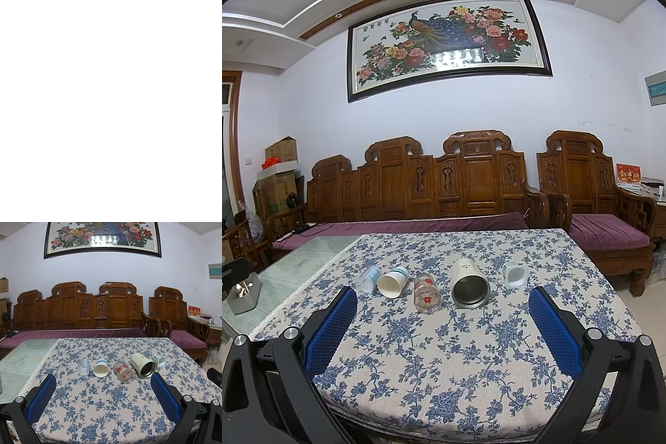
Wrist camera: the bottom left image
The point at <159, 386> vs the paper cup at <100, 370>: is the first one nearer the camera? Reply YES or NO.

YES

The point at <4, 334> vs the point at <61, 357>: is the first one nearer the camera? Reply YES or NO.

NO

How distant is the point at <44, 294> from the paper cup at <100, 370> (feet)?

~5.3 ft

